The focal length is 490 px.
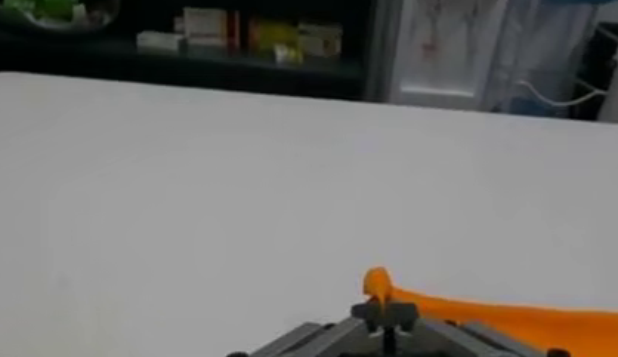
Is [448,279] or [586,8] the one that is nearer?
[448,279]

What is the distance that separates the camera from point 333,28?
166.0 cm

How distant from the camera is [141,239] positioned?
0.288 meters

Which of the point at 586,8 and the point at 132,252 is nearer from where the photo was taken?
the point at 132,252

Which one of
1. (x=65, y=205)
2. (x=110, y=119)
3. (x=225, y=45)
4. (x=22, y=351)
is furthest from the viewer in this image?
(x=225, y=45)

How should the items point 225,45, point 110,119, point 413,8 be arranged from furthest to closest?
point 225,45
point 413,8
point 110,119

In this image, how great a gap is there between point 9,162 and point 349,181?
23.3 centimetres

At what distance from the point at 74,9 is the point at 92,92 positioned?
1.227 m

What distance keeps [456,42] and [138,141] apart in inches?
48.73

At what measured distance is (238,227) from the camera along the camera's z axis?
0.301 metres

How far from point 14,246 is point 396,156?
262mm

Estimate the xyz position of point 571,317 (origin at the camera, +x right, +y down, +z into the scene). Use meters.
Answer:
(0.136, 0.072, 0.237)

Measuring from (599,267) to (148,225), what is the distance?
10.93 inches

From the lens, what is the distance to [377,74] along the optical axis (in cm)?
162.5

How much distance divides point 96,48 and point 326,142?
1385 millimetres

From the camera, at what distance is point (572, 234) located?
31.2 cm

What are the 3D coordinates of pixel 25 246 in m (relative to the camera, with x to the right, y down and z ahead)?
(-0.153, 0.037, 0.279)

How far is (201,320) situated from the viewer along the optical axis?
23.9 centimetres

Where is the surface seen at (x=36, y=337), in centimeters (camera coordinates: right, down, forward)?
(-12.1, 7.1, 22.8)

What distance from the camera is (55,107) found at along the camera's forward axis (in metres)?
0.426

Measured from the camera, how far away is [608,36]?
1.579 m

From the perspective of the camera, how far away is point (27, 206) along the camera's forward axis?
30.9cm

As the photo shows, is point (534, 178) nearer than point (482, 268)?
No
